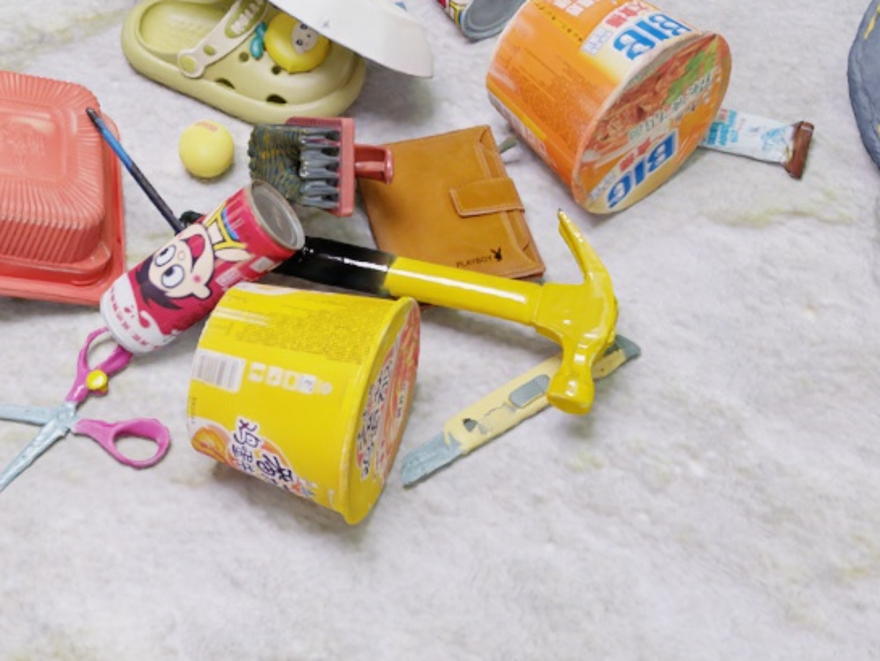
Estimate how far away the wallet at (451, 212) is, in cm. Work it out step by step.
Opposite edges: (359, 200), (520, 200)
Physical span across the view: about 11.3 cm
Span in pixels = 520 - 359 = 161 px
Focal length: about 1480 px
Distance = focal length * physical span / span in pixels = 1480 * 11.3 / 161 = 103.9 cm
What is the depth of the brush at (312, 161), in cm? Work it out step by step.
Opposite edges: (248, 167), (393, 167)
Physical span across the view: about 9.8 cm
Span in pixels = 393 - 248 = 145 px
Distance = focal length * physical span / span in pixels = 1480 * 9.8 / 145 = 100.0 cm
